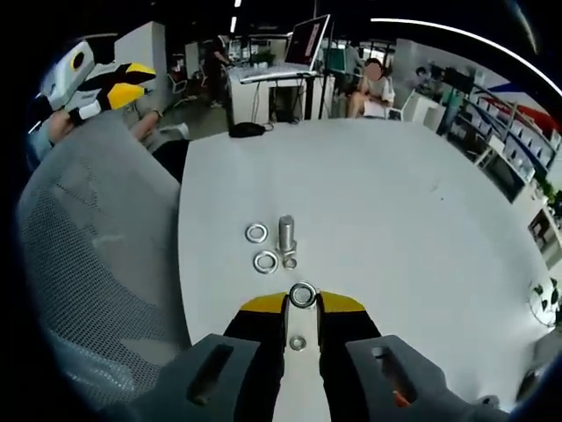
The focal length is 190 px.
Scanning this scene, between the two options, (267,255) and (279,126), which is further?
(279,126)

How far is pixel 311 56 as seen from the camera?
0.487m

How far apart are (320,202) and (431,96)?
16.484 feet

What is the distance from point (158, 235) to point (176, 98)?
503.1cm

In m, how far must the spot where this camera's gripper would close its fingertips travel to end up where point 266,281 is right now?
0.128

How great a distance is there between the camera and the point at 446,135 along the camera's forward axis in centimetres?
284.5

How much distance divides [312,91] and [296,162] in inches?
21.46

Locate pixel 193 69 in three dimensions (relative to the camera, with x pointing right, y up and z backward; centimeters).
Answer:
(-240.1, 336.8, -293.0)

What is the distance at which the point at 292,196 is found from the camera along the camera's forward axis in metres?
0.349

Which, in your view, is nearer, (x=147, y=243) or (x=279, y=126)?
(x=147, y=243)

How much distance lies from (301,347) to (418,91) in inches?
214.16

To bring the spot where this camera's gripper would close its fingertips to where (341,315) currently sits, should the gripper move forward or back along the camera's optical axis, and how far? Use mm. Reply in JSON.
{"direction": "back", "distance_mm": 50}

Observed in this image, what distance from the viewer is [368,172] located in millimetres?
415

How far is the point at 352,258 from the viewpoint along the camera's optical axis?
10.48 inches

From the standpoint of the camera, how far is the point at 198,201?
33.4 cm

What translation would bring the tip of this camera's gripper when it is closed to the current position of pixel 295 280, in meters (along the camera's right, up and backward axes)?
(-0.010, -0.040, -0.113)

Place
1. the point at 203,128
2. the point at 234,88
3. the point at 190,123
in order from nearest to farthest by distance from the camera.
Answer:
1. the point at 234,88
2. the point at 203,128
3. the point at 190,123

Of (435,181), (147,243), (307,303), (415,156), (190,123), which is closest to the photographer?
(307,303)

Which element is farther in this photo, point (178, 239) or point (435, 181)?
point (435, 181)

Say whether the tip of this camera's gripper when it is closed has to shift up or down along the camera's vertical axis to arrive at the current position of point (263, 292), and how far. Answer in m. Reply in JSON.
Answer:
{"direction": "down", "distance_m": 0.052}

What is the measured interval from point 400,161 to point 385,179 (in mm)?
141

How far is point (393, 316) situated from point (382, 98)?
2.200m

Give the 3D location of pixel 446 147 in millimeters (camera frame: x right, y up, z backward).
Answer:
(732, 308, -634)

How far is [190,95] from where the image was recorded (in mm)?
3421

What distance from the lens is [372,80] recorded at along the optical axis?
164.6 cm

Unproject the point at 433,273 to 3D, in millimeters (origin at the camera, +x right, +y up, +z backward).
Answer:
(239, -108, -241)

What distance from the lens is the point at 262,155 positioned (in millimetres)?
445
